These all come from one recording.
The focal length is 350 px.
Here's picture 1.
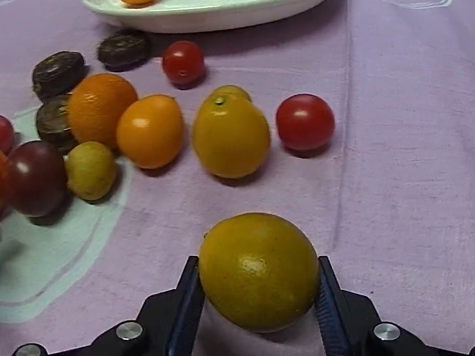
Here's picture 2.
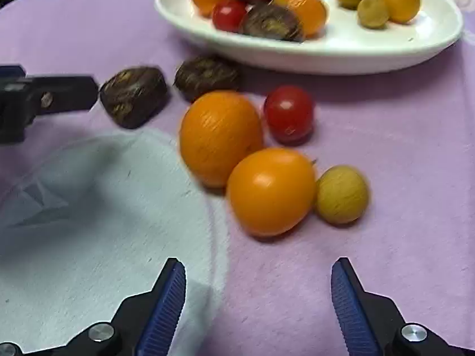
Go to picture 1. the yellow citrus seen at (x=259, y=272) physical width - 3.5 centimeters
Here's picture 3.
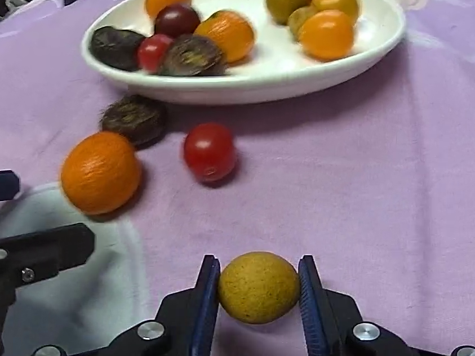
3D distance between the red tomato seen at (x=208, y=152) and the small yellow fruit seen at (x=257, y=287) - 8.1 centimeters
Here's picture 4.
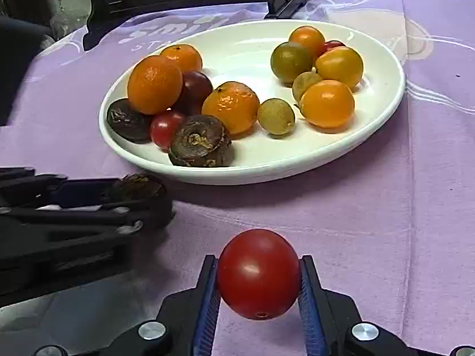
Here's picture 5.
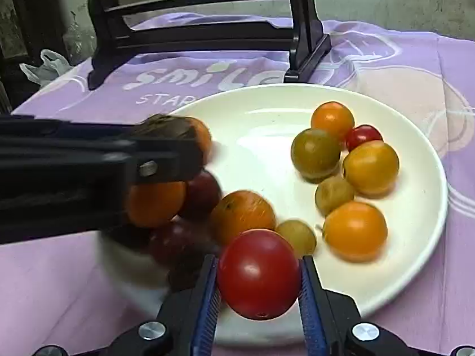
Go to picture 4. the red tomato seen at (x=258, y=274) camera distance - 10.1 centimeters
